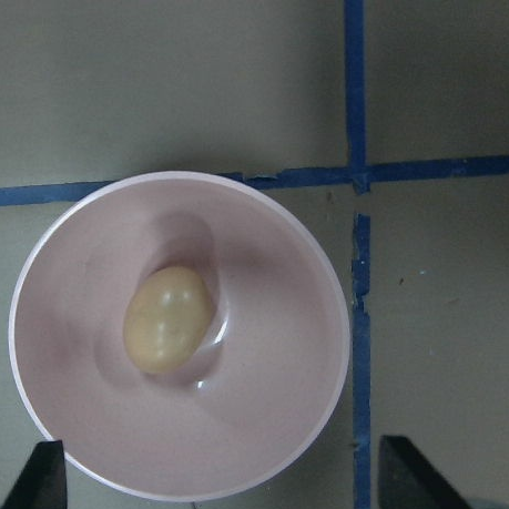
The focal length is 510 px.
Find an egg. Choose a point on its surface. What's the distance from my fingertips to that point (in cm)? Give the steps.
Where the fingertips would meet: at (217, 452), depth ≈ 16.0 cm
Egg: at (171, 309), depth ≈ 26.1 cm
Ahead = object depth - fingertip depth = 26.1 - 16.0 = 10.1 cm
Right of the fingertips ≈ -1.6 cm
Down from the fingertips ≈ -3.6 cm
Total distance = √(ahead² + right² + down²) = √(10.1² + (-1.6)² + (-3.6)²) = 10.8 cm
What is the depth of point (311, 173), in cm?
27.6
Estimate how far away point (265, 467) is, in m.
0.23
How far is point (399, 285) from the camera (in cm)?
28.5
